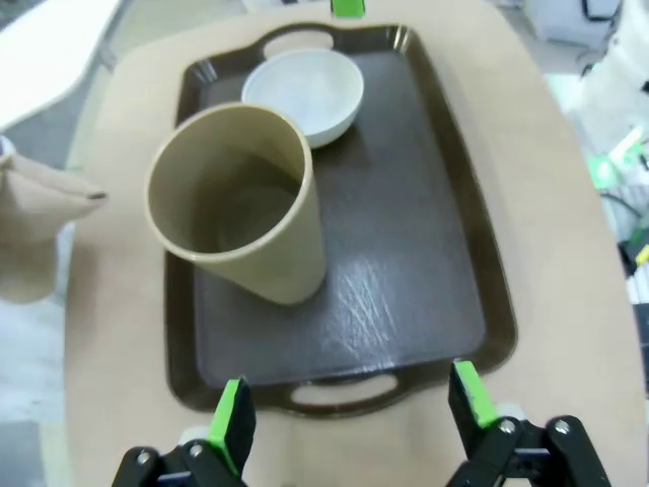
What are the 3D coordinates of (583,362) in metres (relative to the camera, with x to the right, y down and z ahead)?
(0.236, 0.103, 0.266)

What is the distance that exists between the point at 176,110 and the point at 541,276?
41.2 centimetres

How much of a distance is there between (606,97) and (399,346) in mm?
494

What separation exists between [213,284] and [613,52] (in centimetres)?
61.2

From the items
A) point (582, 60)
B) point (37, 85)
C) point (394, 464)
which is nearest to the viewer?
point (394, 464)

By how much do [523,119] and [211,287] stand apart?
14.77 inches

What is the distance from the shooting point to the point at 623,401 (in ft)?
0.81

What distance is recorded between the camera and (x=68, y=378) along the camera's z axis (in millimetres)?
307

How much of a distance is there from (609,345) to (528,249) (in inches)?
5.07

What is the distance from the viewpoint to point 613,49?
14.02 inches

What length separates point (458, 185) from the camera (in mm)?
324

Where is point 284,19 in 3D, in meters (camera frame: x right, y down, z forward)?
(-0.056, -0.323, 0.447)

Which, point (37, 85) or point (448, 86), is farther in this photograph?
point (37, 85)

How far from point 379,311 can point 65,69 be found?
2.397 ft

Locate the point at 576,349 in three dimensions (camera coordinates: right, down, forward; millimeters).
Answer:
(229, 91, 271)

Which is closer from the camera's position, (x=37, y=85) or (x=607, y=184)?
(x=607, y=184)

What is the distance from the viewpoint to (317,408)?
0.25m

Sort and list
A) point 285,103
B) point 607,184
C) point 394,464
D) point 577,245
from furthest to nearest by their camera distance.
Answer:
point 607,184 → point 285,103 → point 577,245 → point 394,464

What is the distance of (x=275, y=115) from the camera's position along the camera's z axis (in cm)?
17.8

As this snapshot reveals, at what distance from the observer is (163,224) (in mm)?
177

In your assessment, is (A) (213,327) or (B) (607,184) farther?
(B) (607,184)

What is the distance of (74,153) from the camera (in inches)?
60.96

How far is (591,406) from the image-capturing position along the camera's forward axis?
25.1 cm
